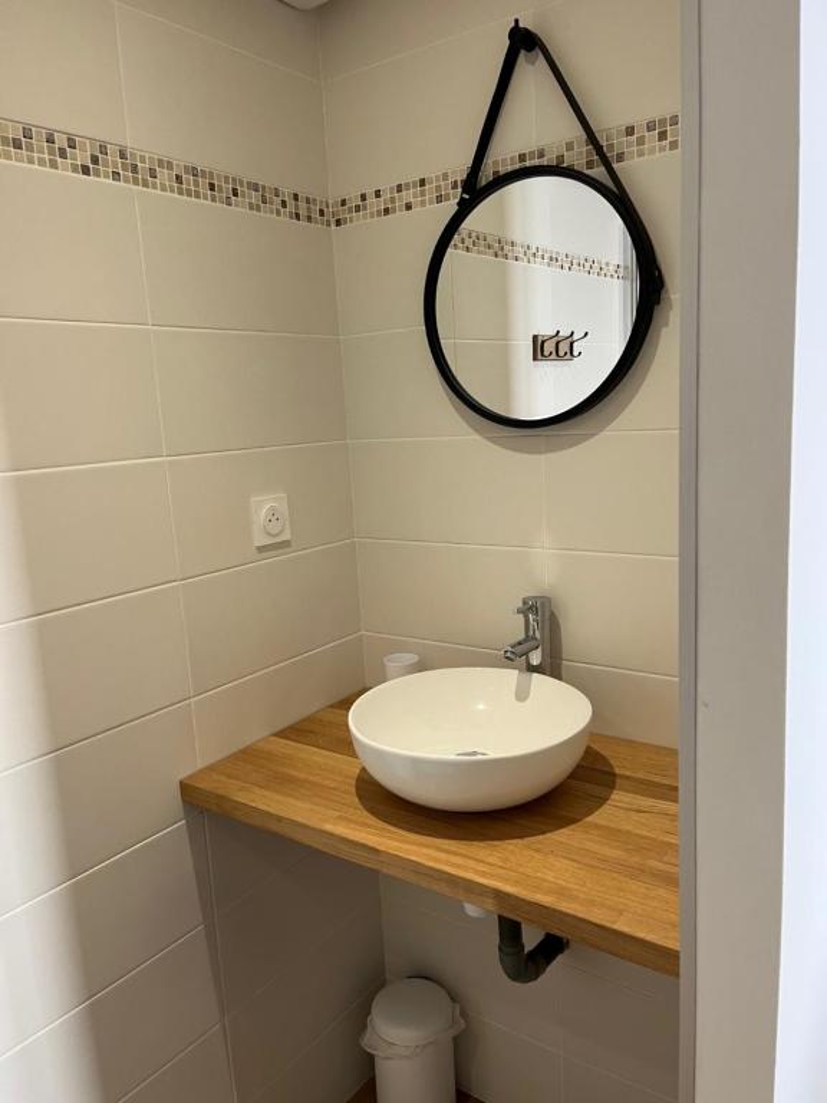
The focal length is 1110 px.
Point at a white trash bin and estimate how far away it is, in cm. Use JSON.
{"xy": [414, 1043], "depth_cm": 221.0}
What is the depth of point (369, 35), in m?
2.07
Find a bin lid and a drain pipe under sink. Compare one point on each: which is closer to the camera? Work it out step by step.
Bin lid: pixel (412, 1013), depth ≈ 227.0 cm
Drain pipe under sink: pixel (526, 958), depth ≈ 185.7 cm
Compare the depths: 185.7 < 227.0
Closer to the camera: drain pipe under sink
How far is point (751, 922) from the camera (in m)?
1.17
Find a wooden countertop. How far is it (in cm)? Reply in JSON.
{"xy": [483, 855], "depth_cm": 168.0}
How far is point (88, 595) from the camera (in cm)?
179.3
